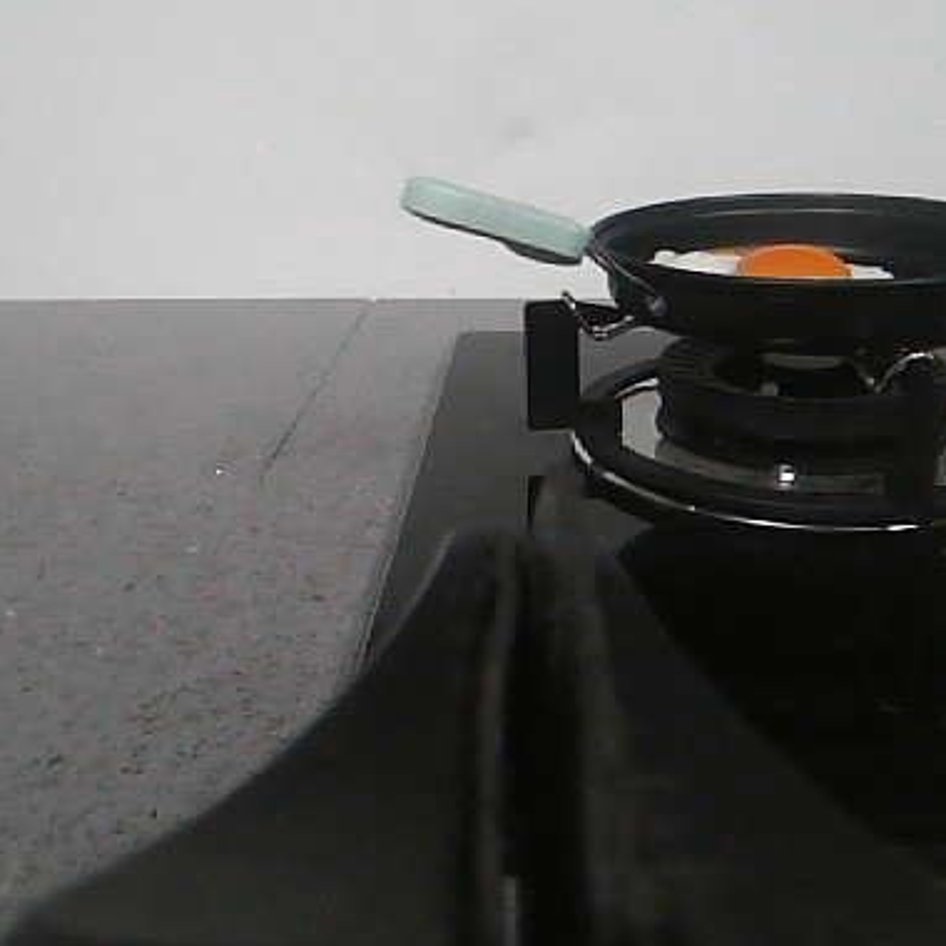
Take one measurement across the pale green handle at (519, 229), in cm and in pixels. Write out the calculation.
True size ≈ 6.3 cm
Endpoints: (401, 194), (585, 249)
Size in the image = sqrt((585 - 401)^2 + (249 - 194)^2) = 192 px
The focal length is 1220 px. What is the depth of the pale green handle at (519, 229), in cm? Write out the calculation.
Depth = focal length * true size / size in the image = 1220 * 6.3 / 192 = 40.0 cm
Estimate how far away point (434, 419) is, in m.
0.517
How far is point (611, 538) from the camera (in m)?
0.400
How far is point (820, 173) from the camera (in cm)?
72.2
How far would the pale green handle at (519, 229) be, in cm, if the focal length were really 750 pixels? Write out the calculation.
Depth = focal length * true size / size in the image = 750 * 6.3 / 192 = 24.6 cm
